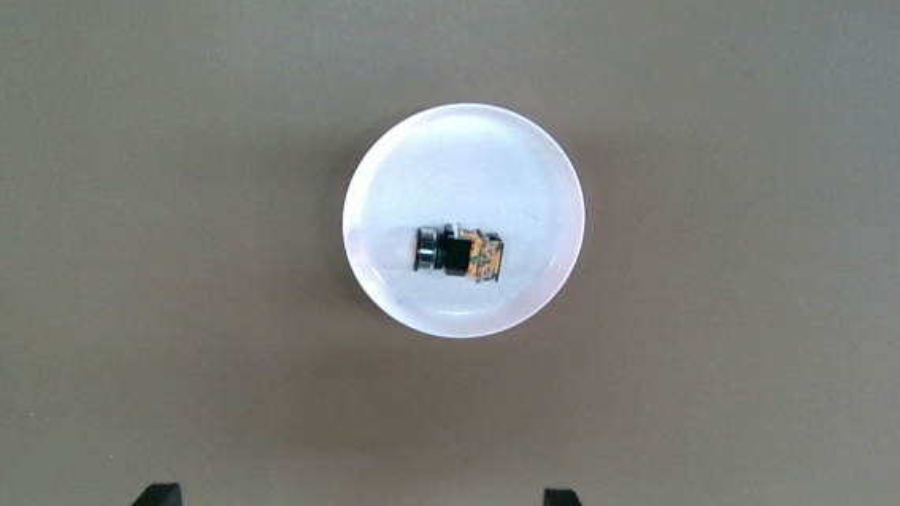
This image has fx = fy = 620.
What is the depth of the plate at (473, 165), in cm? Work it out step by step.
Physical span ≈ 18.5 cm
Opposite edges: (343, 220), (584, 220)
Apparent span = 584 - 343 = 241 px
Distance = focal length × physical span / apparent span = 620 × 18.5 / 241 = 47.6 cm
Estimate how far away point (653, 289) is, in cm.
50.7
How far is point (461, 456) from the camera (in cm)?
56.0
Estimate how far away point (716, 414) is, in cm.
54.7
